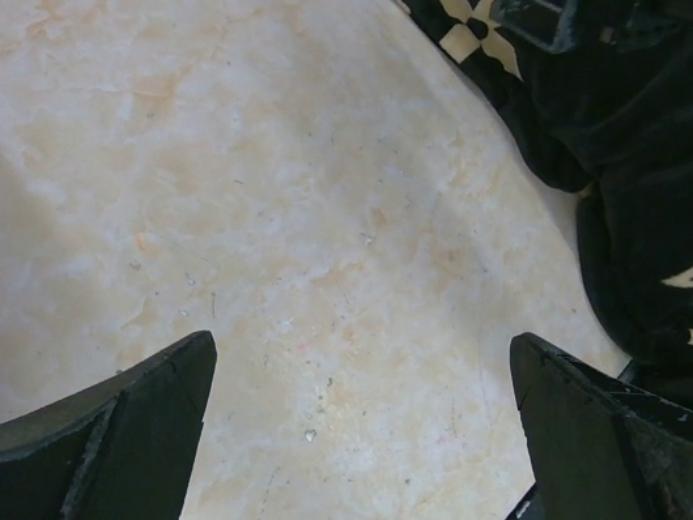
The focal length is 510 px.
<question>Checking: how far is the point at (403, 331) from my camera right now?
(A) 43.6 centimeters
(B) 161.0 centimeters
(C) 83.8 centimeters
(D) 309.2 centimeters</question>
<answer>A</answer>
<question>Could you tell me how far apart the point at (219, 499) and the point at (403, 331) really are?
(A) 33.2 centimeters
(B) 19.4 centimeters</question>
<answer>B</answer>
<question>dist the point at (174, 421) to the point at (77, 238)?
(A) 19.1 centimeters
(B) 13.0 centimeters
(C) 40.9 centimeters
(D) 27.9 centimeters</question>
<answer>D</answer>
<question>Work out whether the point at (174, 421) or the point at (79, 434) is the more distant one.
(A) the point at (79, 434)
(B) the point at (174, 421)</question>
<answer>B</answer>
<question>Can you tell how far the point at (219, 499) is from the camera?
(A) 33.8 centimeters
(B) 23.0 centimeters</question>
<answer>A</answer>
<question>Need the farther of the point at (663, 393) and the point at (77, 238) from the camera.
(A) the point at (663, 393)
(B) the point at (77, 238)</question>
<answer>A</answer>
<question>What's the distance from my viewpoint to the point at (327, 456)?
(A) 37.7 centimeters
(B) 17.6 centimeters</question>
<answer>A</answer>
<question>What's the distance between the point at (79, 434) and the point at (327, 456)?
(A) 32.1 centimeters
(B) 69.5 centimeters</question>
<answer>A</answer>
